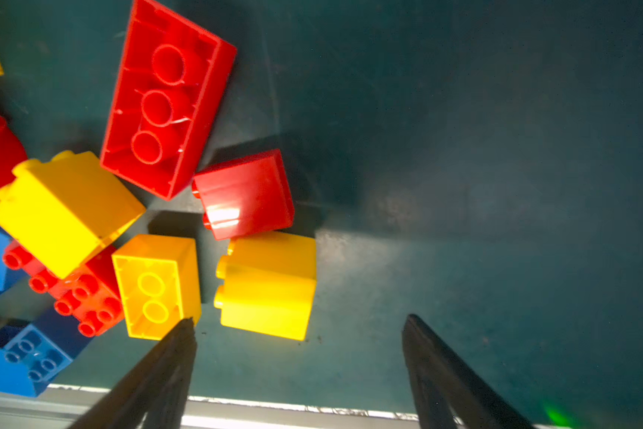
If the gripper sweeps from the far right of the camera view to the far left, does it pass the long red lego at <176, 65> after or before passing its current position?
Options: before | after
after
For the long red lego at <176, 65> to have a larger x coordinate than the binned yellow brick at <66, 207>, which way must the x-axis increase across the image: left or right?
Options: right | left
right
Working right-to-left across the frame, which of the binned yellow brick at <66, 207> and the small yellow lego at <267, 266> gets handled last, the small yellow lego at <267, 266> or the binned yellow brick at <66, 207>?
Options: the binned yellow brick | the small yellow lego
the binned yellow brick
